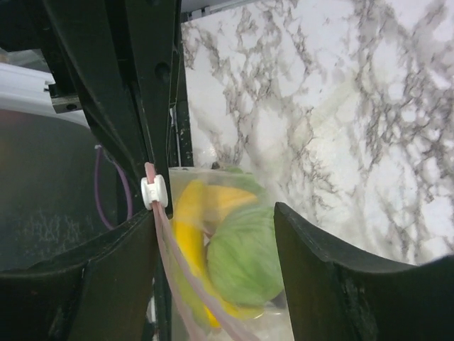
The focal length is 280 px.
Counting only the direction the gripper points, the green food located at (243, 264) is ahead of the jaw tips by 0.4 in.
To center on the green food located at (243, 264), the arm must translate right.
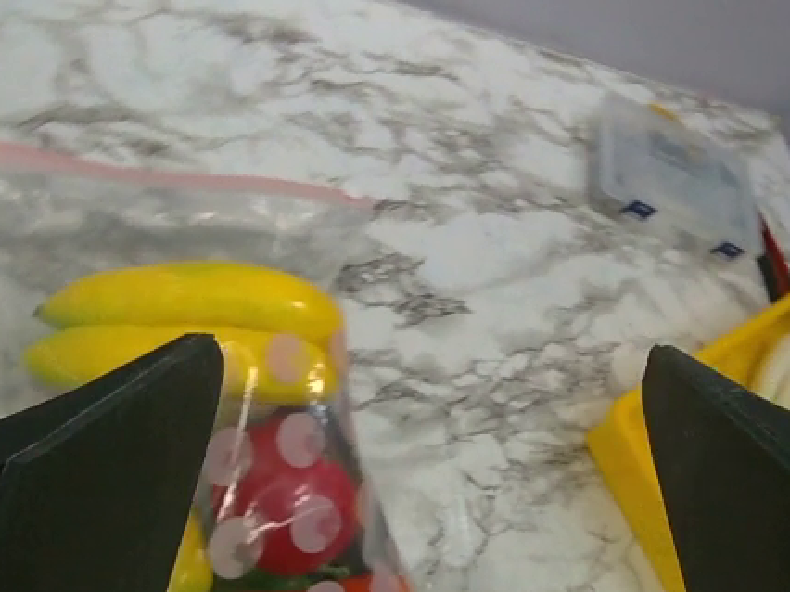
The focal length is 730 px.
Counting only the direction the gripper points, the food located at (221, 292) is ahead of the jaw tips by 5.7 in.
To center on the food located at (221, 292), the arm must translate left.
